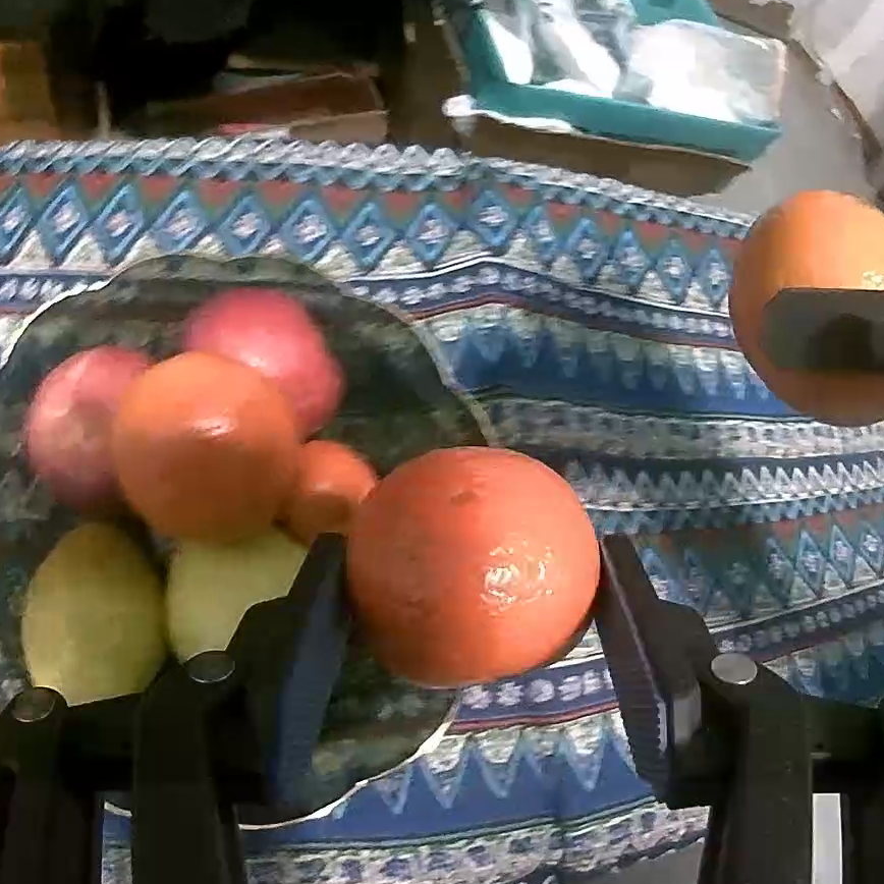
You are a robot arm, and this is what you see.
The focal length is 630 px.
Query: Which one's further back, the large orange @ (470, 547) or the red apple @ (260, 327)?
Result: The red apple
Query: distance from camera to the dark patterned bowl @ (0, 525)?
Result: 23 cm
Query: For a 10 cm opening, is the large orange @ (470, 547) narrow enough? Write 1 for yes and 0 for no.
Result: 1
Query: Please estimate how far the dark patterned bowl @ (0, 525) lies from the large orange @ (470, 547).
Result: 26 cm
